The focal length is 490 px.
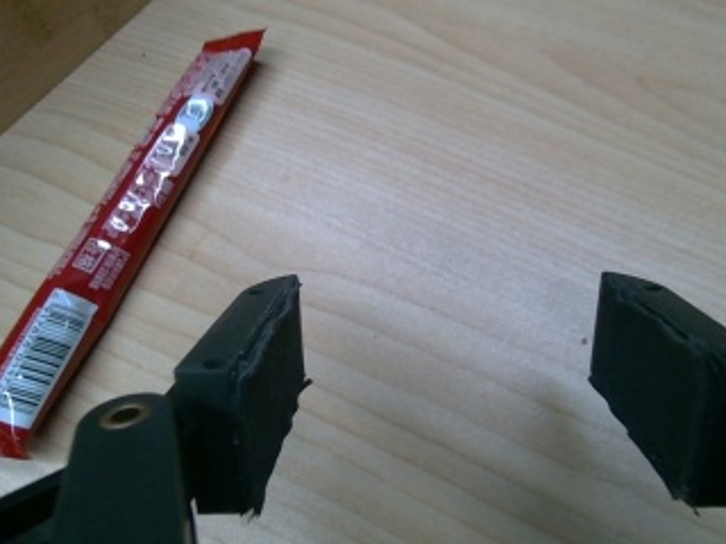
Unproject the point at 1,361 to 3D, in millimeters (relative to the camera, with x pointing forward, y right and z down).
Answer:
(132, -91, 23)

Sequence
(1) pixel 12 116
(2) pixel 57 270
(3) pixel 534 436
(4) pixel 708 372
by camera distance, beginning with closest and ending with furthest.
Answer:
(4) pixel 708 372 → (3) pixel 534 436 → (2) pixel 57 270 → (1) pixel 12 116

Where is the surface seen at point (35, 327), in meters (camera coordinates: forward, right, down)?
(0.133, -0.083, 0.014)

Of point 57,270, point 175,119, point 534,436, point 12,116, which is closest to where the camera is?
point 534,436

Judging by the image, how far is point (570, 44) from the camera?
17.0 cm

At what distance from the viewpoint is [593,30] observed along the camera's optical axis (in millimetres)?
171

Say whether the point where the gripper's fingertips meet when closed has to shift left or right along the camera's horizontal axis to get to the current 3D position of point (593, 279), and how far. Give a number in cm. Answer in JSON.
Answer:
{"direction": "right", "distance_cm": 4.4}

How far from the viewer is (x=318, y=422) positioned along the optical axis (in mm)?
123

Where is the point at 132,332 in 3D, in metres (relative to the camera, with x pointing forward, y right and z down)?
(0.143, -0.064, 0.017)

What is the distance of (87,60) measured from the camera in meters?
0.202

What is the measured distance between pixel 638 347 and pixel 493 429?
0.047 meters

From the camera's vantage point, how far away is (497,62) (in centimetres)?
17.0

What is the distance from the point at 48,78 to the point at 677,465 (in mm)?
229

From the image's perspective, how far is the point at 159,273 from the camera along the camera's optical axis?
5.94 inches

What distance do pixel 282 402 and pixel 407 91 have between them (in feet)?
0.408

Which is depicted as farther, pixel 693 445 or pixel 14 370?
pixel 14 370

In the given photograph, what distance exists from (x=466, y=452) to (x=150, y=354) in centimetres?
8.8

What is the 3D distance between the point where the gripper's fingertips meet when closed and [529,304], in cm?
3.1

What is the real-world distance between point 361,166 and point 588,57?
0.294 feet

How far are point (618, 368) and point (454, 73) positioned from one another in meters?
0.123

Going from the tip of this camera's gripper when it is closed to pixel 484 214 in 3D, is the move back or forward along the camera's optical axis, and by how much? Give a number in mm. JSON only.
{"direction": "forward", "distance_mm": 32}

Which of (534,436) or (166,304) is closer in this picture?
(534,436)

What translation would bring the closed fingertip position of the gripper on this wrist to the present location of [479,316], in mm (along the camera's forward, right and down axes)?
(18, 12, 3)

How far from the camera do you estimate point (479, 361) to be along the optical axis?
124 millimetres

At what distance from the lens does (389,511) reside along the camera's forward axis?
112mm

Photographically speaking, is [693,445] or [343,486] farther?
[343,486]

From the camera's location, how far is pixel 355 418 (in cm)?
12.2
